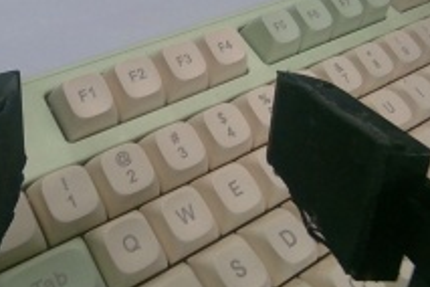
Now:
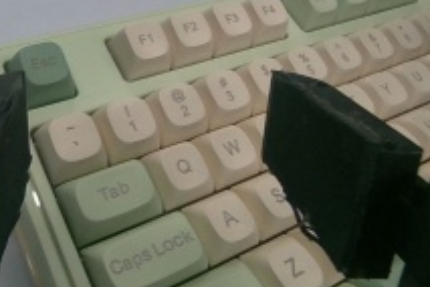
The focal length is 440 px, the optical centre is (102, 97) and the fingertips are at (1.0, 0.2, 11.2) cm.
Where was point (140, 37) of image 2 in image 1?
[80, 93]
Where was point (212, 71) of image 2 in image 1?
[165, 122]
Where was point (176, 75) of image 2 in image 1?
[125, 130]
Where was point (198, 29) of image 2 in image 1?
[146, 76]
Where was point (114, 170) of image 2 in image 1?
[50, 257]
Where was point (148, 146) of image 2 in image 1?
[92, 221]
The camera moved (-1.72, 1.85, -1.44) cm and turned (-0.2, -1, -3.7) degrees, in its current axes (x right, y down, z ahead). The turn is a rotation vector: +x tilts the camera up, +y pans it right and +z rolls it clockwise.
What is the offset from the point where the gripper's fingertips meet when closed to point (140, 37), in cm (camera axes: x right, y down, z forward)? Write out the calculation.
In image 1: (80, 93)
Lens distortion: small
Without the rotation = (80, 93) rotated by (0.2, 1, 3.7) degrees = (88, 90)
Disparity in y = 90 - 37 = 53 px
Pixels from centre = 90 - 97 = -7 px
Depth = (focal length * move down - pixels from centre * move ahead) / disparity = (440 * 1.85 - (-7) * (-1.44)) / 53 = (814 - 10.08) / 53 = 803.92 / 53 = 15.2 cm
Right of the camera = (x - centre x) * depth / focal length = (140 - 102) * 15.2 / 440 = 1.3 cm
Down from the camera = (y - centre y) * depth / focal length = (37 - 97) * 15.2 / 440 = -2.1 cm
From the fingertips = (right, down, depth) - fingertips = (1.3, -2.1, 15.2) - (1.0, 0.2, 11.2) = (0.3, -2.3, 4.0) cm
If I closed now, would that point be between the fingertips? no
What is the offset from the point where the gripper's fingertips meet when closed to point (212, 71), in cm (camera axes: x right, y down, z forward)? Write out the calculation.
In image 1: (165, 122)
Lens distortion: small
Without the rotation = (165, 122) rotated by (0.2, 1, 3.7) degrees = (171, 125)
Disparity in y = 125 - 71 = 54 px
Pixels from centre = 125 - 97 = 28 px
Depth = (focal length * move down - pixels from centre * move ahead) / disparity = (440 * 1.85 - 28 * (-1.44)) / 54 = (814 - (-40.32)) / 54 = 854.32 / 54 = 15.8 cm
Right of the camera = (x - centre x) * depth / focal length = (212 - 102) * 15.8 / 440 = 4.0 cm
Down from the camera = (y - centre y) * depth / focal length = (71 - 97) * 15.8 / 440 = -0.9 cm
From the fingertips = (right, down, depth) - fingertips = (4.0, -0.9, 15.8) - (1.0, 0.2, 11.2) = (3.0, -1.1, 4.6) cm
If I closed now, would that point be between the fingertips? no
